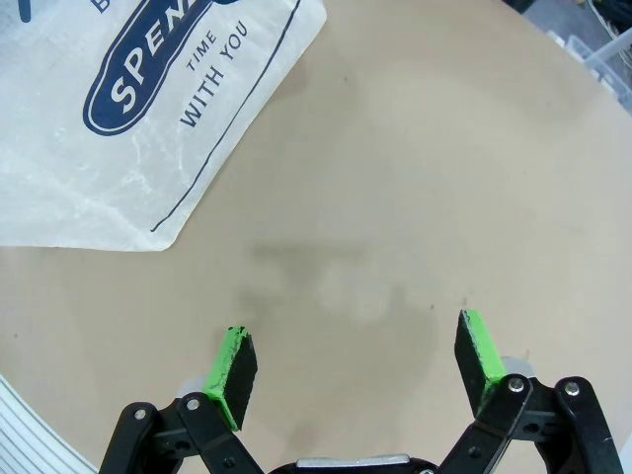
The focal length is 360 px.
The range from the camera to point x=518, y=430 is 0.083 m.
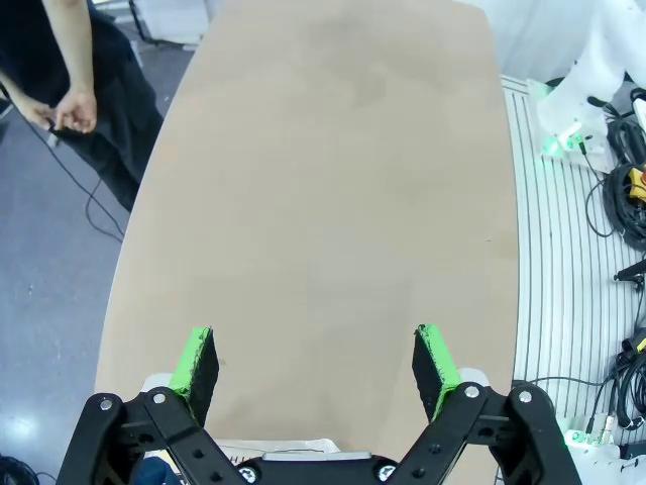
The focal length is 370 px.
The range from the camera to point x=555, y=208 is 0.631 m.
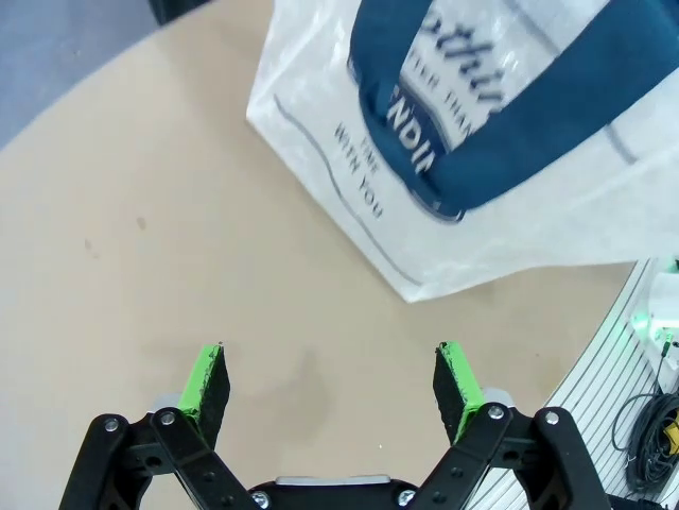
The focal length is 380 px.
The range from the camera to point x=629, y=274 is 0.456 m.
